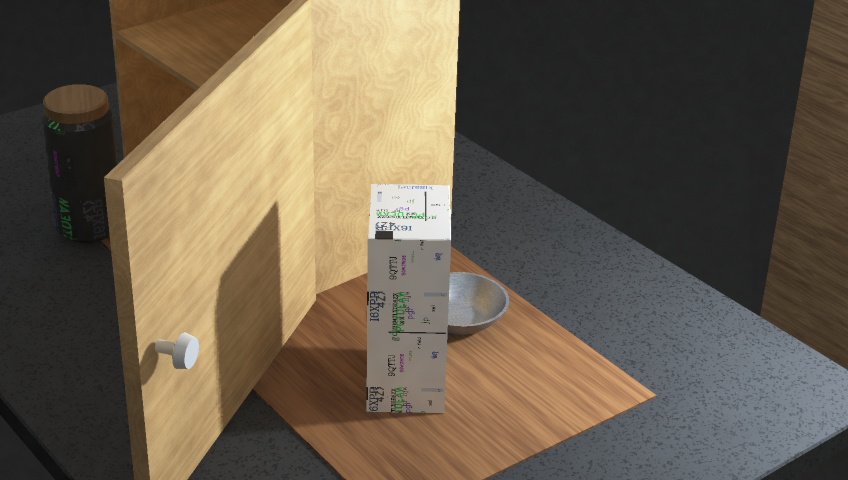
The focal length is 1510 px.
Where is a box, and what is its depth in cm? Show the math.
Pixel: (407, 297)
Edges: (409, 185), (409, 412)
Apparent size = 412 - 185 = 227 px
Physical size ≈ 19.9 cm
Distance from the camera = focal length · physical size / apparent size = 1510 · 19.9 / 227 = 132.4 cm
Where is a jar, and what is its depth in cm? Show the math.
Pixel: (79, 159)
Edges: (73, 85), (92, 241)
Apparent size = √((92 - 73)² + (241 - 85)²) = 157 px
Physical size ≈ 15.9 cm
Distance from the camera = focal length · physical size / apparent size = 1510 · 15.9 / 157 = 152.9 cm
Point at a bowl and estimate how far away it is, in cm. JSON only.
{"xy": [474, 303], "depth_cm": 145.6}
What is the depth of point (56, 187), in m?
1.511
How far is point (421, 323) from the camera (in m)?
1.268
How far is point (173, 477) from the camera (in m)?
1.208
